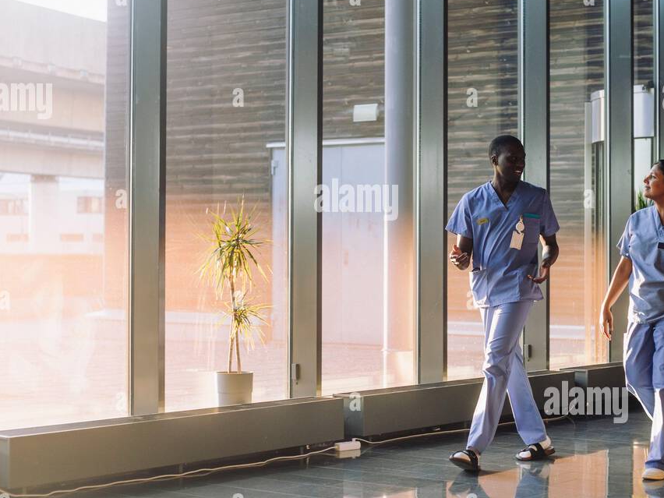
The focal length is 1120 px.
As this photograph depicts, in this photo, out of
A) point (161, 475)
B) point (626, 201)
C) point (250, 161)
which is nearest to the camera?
point (161, 475)

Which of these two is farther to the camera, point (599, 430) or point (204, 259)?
point (599, 430)

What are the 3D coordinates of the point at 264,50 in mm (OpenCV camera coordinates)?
(-387, -1142, 6411)

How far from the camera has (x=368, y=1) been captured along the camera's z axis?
710 centimetres

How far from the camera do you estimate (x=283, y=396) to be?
20.7ft

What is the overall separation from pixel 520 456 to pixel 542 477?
50 cm

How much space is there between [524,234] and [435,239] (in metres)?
1.79

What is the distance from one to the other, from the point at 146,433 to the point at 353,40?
116 inches

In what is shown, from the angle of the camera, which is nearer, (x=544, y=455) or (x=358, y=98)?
(x=544, y=455)

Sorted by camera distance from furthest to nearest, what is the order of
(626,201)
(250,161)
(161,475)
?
1. (626,201)
2. (250,161)
3. (161,475)

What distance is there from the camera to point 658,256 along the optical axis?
519 centimetres

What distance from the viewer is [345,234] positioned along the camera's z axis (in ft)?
22.6

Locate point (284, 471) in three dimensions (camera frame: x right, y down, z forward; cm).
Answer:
(-23, 110, 555)

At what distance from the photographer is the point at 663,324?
203 inches

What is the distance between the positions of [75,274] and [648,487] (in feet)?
9.41

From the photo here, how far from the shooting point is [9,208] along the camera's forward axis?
17.1ft

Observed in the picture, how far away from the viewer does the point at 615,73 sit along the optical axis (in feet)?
30.1

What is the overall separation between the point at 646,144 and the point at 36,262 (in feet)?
19.5

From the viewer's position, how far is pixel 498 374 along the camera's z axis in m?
5.45

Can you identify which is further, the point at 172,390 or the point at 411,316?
the point at 411,316

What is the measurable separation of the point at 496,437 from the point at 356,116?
2168mm

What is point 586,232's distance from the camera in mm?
9027

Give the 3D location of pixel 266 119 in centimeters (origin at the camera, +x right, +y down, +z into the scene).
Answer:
(-37, -74, 640)
